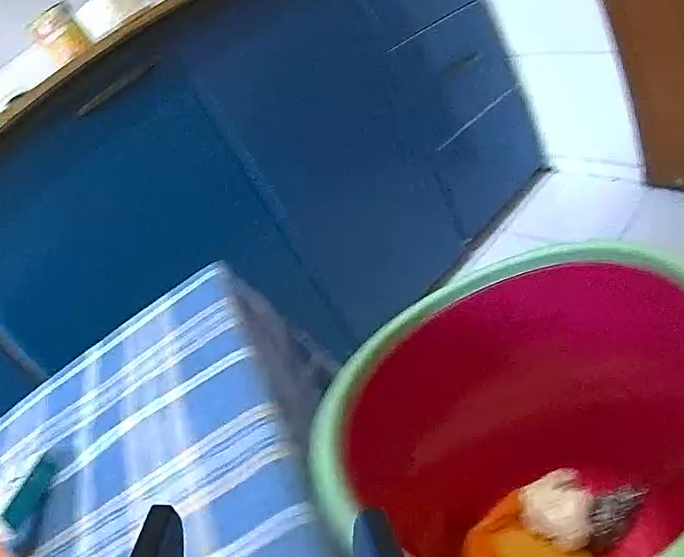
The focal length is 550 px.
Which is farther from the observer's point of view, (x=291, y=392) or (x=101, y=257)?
(x=101, y=257)

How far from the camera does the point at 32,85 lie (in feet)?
3.468

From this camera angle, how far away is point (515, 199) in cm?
134.6

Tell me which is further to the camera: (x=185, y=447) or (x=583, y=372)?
(x=583, y=372)

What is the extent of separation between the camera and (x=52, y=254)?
0.702 meters

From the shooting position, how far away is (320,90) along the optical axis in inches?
36.98

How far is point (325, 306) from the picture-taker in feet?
3.382

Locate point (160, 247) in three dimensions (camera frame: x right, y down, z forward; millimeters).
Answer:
(-276, -53, 808)

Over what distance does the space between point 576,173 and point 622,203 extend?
20.0 centimetres

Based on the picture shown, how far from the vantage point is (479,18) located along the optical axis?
117.0cm

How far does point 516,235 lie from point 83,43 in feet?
3.314

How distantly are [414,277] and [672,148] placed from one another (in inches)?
27.32

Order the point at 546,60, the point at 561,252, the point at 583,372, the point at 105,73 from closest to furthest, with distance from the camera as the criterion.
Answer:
the point at 561,252, the point at 583,372, the point at 105,73, the point at 546,60

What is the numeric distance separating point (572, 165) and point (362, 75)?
681 millimetres

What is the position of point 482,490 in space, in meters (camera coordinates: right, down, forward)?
(0.123, 0.173, 0.423)

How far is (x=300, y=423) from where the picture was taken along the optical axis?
0.340 meters

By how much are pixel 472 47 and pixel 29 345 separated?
1097mm

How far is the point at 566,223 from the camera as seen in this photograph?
4.021 ft

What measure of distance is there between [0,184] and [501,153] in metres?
1.078

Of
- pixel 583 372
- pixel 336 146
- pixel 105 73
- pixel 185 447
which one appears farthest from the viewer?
pixel 336 146

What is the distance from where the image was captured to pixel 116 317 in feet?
2.554

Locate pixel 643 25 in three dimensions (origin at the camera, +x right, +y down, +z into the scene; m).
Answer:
(0.629, -0.547, 0.915)

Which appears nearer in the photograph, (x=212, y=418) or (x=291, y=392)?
(x=212, y=418)
